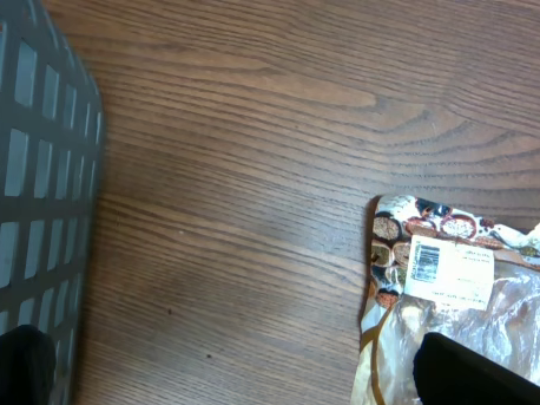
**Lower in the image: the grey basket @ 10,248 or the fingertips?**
The fingertips.

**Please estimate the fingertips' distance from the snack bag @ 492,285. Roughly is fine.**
223mm.

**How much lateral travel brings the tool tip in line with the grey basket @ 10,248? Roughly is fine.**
Left by 93mm.

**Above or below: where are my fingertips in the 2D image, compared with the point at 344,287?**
Below.

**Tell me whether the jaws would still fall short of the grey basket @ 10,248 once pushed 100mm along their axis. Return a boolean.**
False

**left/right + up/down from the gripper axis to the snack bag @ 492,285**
Right by 167mm / down by 75mm.

